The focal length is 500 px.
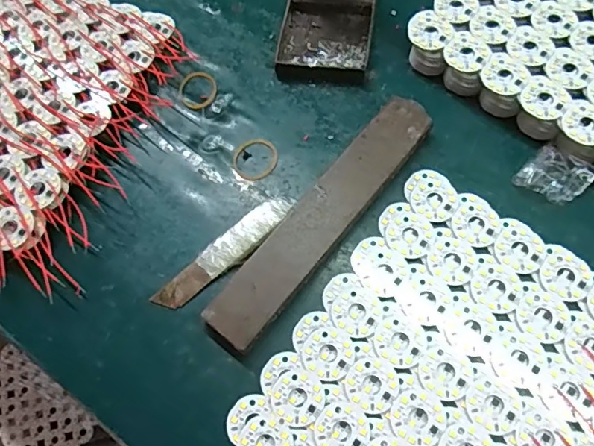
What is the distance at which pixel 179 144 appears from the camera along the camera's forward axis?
1.205 ft

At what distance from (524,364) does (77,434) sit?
2.259 feet

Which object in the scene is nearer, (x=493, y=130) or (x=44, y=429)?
(x=493, y=130)

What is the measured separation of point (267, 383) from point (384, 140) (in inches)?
6.88

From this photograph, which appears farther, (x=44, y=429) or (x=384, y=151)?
(x=44, y=429)

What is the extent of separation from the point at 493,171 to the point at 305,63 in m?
0.159

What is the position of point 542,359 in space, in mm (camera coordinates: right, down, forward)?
(143, 80, 287)

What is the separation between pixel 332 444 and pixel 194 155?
0.214 metres

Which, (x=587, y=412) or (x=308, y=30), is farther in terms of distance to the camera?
(x=308, y=30)

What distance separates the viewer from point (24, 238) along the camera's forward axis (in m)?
0.326

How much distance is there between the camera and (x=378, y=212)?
13.20 inches

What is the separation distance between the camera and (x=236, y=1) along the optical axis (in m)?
0.418

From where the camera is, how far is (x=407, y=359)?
0.293 metres

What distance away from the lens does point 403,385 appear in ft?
0.944

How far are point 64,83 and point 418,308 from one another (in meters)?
0.302

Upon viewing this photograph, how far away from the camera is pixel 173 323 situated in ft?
1.034

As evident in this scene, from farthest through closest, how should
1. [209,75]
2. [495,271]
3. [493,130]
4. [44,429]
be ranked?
1. [44,429]
2. [209,75]
3. [493,130]
4. [495,271]

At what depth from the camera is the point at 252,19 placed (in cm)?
41.1

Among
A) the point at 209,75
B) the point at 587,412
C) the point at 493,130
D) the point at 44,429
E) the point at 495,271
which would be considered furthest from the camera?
the point at 44,429

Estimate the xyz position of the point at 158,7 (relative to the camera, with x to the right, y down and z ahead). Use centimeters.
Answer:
(-11.5, -17.9, 42.3)

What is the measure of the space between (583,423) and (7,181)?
0.389 metres

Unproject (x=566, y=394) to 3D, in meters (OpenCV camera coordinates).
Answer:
(0.153, 0.097, 0.279)

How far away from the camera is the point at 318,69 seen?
1.246 ft
